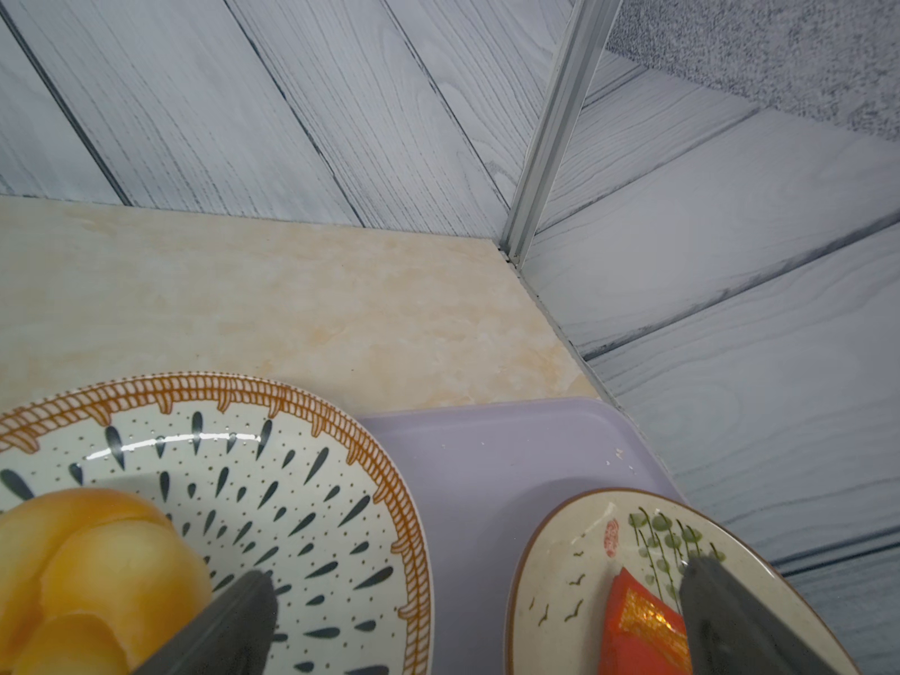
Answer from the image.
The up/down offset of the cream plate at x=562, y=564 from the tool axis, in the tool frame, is 8.6 cm down.
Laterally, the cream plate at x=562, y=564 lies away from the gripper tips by 5.0 cm right.
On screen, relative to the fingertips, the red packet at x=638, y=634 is lower.
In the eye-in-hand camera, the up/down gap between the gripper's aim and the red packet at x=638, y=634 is 9.1 cm down.
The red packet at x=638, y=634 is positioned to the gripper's right.
